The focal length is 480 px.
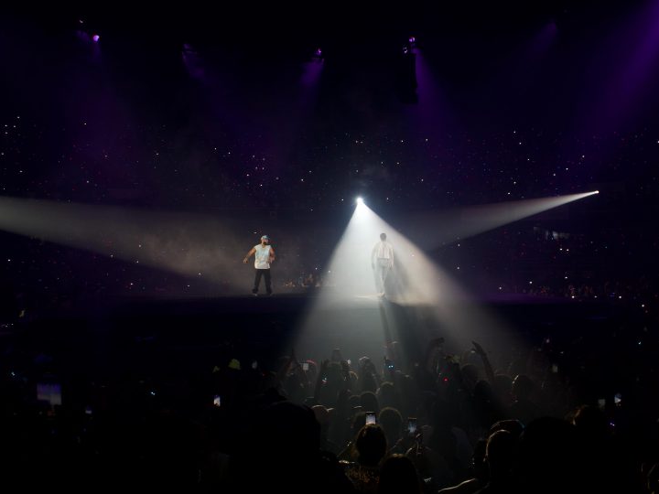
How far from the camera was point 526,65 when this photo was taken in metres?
17.7

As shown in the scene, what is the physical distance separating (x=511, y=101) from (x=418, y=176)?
4.64 metres

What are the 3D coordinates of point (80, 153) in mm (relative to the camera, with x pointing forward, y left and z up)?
(17673, 9054, 3408)

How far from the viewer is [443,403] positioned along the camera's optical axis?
13.2 feet

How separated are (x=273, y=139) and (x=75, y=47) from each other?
748 centimetres

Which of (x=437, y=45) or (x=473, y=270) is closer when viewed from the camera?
(x=437, y=45)

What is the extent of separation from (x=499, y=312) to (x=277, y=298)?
5658 mm

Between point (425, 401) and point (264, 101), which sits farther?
point (264, 101)

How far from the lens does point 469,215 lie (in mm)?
20737

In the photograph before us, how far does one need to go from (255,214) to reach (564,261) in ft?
41.2

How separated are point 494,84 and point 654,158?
21.6 ft

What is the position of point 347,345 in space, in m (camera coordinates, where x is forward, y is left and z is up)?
(11.79, -0.44, -2.40)

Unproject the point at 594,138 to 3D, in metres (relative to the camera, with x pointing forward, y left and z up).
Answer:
(18.66, -10.33, 4.23)

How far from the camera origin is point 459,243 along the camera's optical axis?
20.4m

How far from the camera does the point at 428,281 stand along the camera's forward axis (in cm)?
2030

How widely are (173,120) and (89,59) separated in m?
3.54

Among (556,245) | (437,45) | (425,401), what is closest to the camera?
(425,401)

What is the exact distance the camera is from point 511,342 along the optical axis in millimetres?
11947

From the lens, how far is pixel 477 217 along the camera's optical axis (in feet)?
67.8

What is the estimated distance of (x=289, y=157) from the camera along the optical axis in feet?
66.2

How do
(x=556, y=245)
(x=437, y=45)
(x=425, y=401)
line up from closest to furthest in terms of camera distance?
(x=425, y=401) < (x=437, y=45) < (x=556, y=245)

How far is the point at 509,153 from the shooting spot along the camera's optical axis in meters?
19.7
